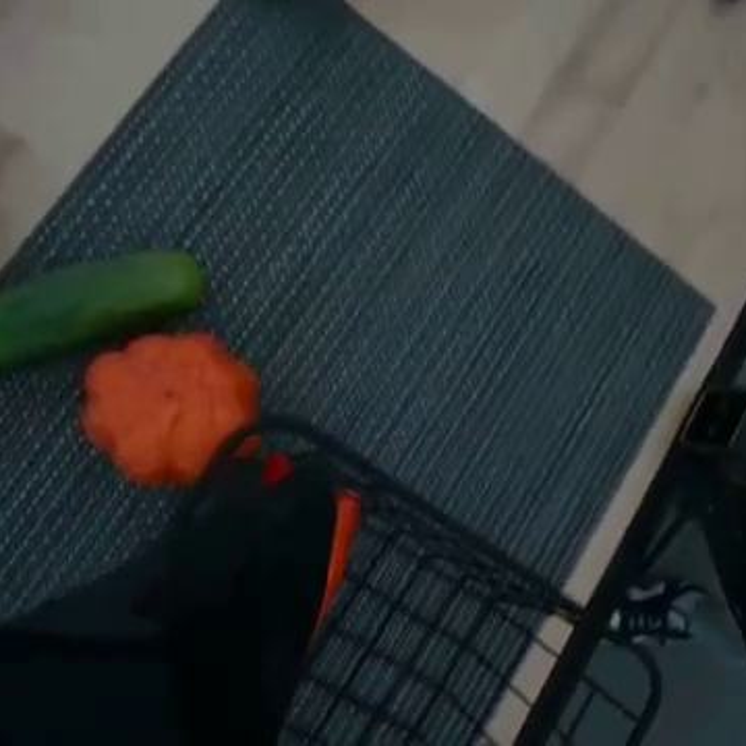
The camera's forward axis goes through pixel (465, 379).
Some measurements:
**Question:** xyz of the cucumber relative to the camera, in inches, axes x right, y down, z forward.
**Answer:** (-8.0, -0.9, 11.9)

